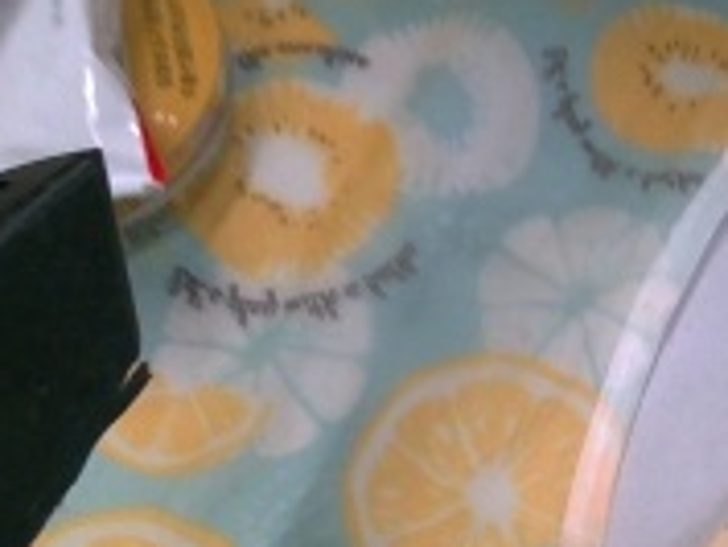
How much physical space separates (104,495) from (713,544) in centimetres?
11.0

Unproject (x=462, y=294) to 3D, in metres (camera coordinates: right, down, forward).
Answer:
(0.020, 0.004, 0.179)

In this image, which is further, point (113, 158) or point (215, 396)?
point (215, 396)

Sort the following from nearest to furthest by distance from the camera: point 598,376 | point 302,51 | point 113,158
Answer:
1. point 113,158
2. point 598,376
3. point 302,51

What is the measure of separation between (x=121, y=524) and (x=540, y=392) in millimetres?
79

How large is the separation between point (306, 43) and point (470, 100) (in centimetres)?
4.0

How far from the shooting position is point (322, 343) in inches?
6.91

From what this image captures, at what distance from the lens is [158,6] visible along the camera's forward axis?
0.594ft

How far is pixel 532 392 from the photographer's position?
0.558ft

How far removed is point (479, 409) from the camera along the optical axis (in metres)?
0.170

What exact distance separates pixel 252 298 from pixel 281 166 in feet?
0.099

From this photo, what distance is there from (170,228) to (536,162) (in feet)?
0.253

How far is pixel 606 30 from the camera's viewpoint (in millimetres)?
206

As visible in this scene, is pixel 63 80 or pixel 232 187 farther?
pixel 232 187

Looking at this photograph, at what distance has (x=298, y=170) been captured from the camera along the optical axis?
191 mm

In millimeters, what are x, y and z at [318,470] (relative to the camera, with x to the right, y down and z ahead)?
(-8, 36, 166)

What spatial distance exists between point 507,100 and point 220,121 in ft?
0.208

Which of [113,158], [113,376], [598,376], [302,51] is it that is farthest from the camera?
[302,51]

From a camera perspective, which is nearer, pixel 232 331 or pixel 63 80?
pixel 63 80

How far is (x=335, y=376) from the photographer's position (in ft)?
0.567

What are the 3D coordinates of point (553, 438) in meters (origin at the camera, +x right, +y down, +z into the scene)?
(0.036, 0.031, 0.166)

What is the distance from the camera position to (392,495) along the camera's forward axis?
16.4 cm

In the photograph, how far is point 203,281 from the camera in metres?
0.182
